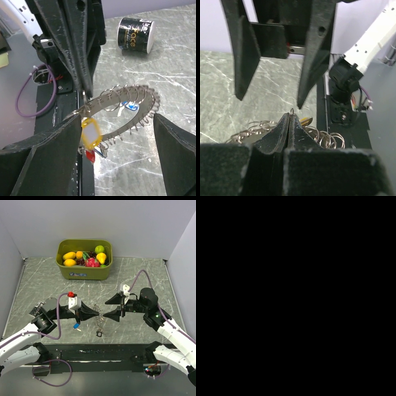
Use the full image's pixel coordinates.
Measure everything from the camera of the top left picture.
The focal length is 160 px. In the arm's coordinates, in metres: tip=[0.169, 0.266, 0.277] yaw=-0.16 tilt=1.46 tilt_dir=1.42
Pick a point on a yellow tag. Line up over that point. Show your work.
Yellow tag: at (89, 131)
Where the gripper would land: (130, 168)
Offset right in the image ~ -0.030 m
Offset up in the image ~ -0.004 m
Image right, in the arm's axes = (cos(yaw), sin(yaw)) = (cos(-0.16), sin(-0.16)) = (0.987, -0.159)
Image up, in the arm's axes = (-sin(yaw), cos(yaw)) = (0.159, 0.987)
Move = offset right * image right + offset up * image up = -0.030 * (0.987, -0.159) + (-0.004) * (0.159, 0.987) = (-0.030, 0.001) m
Goal = tip + move = (0.169, 0.266) + (-0.030, 0.001) = (0.139, 0.267) m
Length of the move = sqrt((-0.030)**2 + 0.001**2) = 0.030 m
Already lined up (within 0.02 m)? 0.030 >= 0.02, so no
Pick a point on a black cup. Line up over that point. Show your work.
Black cup: at (135, 35)
Where the gripper would land: (130, 168)
Offset right in the image ~ 0.024 m
Offset up in the image ~ 0.360 m
Image right, in the arm's axes = (cos(yaw), sin(yaw)) = (cos(-0.16), sin(-0.16)) = (0.987, -0.159)
Image up, in the arm's axes = (-sin(yaw), cos(yaw)) = (0.159, 0.987)
Move = offset right * image right + offset up * image up = 0.024 * (0.987, -0.159) + 0.360 * (0.159, 0.987) = (0.081, 0.352) m
Goal = tip + move = (0.169, 0.266) + (0.081, 0.352) = (0.250, 0.618) m
Length of the move = sqrt(0.081**2 + 0.352**2) = 0.361 m
Already lined up (within 0.02 m)? 0.361 >= 0.02, so no
